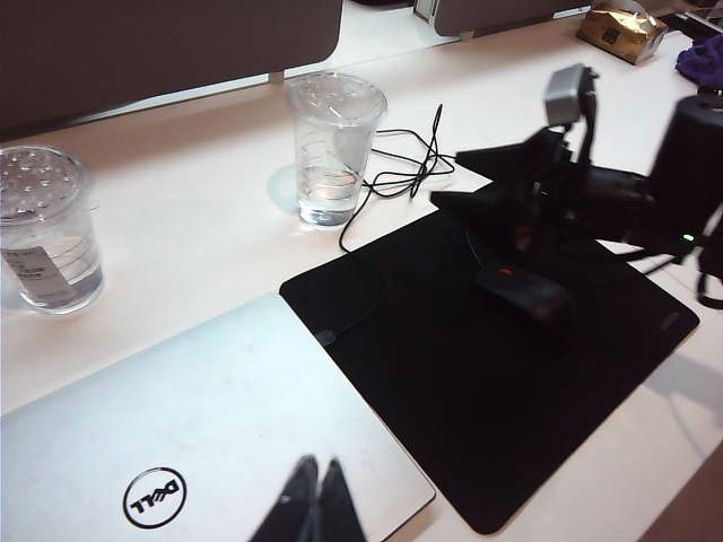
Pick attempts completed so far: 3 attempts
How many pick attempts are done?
3 attempts
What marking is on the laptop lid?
A circled Dell logo
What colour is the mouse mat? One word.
Black
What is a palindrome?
A palindrome is a word or phrase that reads the same forwards and backwards.
Check whether the distance from the camera to the point at x=641, y=490 is below 30 cm. (yes/no)
No
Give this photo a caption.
A robot arm reaches over a mouse mat beside a closed laptop and two clear cups.
